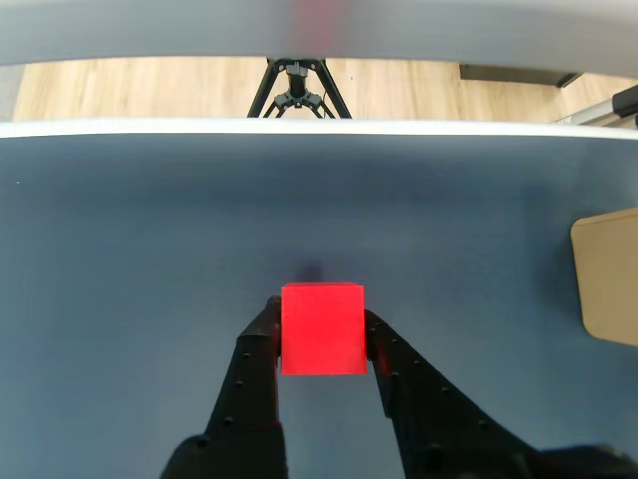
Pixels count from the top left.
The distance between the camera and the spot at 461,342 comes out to eight inches.
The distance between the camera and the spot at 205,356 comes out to seven inches.
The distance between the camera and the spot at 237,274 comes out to eight inches.
